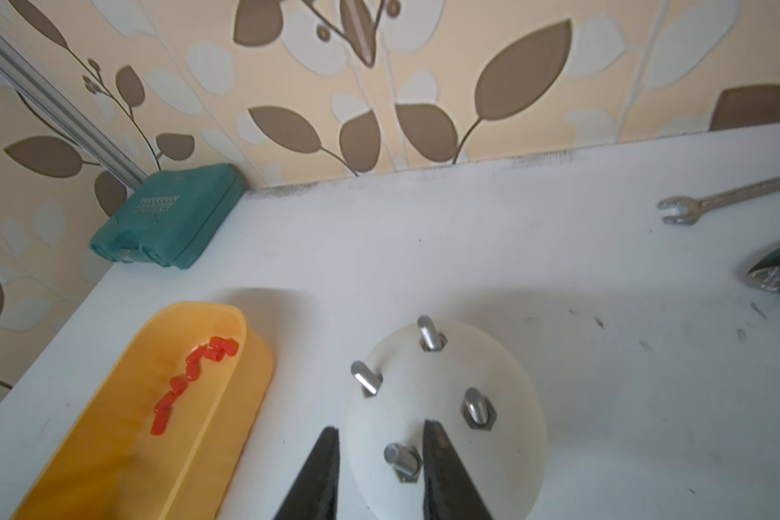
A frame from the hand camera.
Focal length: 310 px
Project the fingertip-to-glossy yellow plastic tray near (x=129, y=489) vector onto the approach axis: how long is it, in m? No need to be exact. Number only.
0.12
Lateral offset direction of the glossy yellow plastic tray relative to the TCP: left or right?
left
